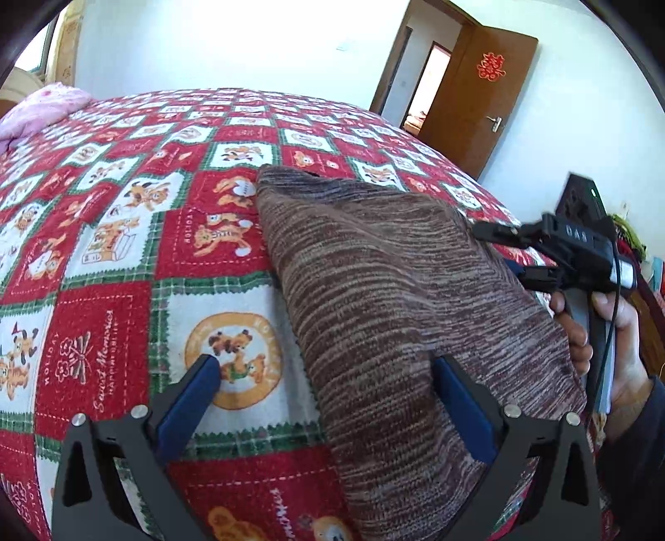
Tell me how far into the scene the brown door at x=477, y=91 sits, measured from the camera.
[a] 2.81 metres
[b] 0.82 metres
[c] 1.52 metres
[c]
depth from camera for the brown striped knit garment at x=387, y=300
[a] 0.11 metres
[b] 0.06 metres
[a]
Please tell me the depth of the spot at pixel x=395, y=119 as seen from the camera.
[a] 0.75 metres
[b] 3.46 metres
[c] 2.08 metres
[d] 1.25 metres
[b]
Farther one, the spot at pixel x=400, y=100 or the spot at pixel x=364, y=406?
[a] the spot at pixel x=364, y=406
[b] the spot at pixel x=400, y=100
[b]
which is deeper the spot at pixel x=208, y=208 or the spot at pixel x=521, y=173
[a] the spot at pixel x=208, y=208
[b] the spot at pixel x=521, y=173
[b]
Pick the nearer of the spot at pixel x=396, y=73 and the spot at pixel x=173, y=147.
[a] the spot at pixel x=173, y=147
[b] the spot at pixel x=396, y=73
[a]
